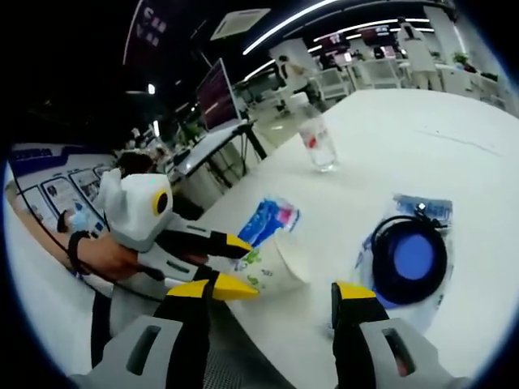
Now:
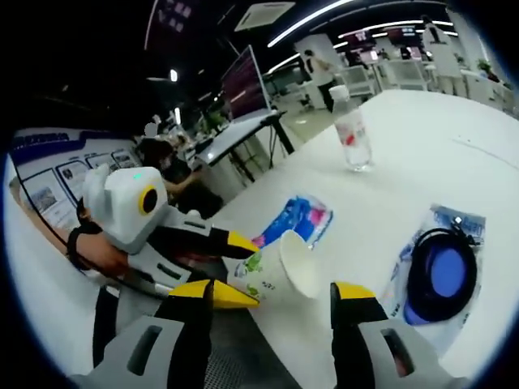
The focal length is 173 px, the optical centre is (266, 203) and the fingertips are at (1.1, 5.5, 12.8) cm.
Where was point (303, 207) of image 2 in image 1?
[271, 209]
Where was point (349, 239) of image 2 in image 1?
[315, 234]
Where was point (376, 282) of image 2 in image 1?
[341, 270]
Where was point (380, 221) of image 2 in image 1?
[344, 215]
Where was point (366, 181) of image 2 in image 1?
[333, 180]
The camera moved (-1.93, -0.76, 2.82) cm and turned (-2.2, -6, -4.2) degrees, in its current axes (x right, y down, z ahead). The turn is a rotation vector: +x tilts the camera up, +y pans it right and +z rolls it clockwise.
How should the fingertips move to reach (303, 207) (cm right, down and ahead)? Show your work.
Same point in image 1: (271, 209)
Lens distortion: small
With the camera's turn undone = (271, 209) rotated by (2.2, 6, 4.2) degrees = (289, 203)
Disparity in x = 289 - 303 = -14 px
Pixels from centre = 289 - 266 = 23 px
Depth = (focal length · move right - pixels from centre · move ahead) / disparity = (173 · (-1.93) - 23 · 2.82) / (-14) = (-333.89 - 64.86) / (-14) = -398.75 / (-14) = 28.5 cm
Right of the camera = (x - centre x) · depth / focal length = (303 - 266) · 28.5 / 173 = 6.1 cm
Down from the camera = (y - centre y) · depth / focal length = (207 - 203) · 28.5 / 173 = 0.7 cm
Offset = (right, down, depth) - fingertips = (6.1, 0.7, 28.5) - (1.1, 5.5, 12.8) = (5.0, -4.8, 15.7) cm
Between the fingers? no
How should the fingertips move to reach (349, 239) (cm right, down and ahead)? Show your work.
Same point in image 1: (315, 234)
Lens distortion: too large to triangulate
Depth ≈ 22.8 cm
Right of the camera ≈ 12.0 cm
Down from the camera ≈ 5.3 cm
Offset = (right, down, depth) - fingertips = (12.0, 5.3, 22.8) - (1.1, 5.5, 12.8) = (10.9, -0.2, 10.0) cm
Between the fingers? no
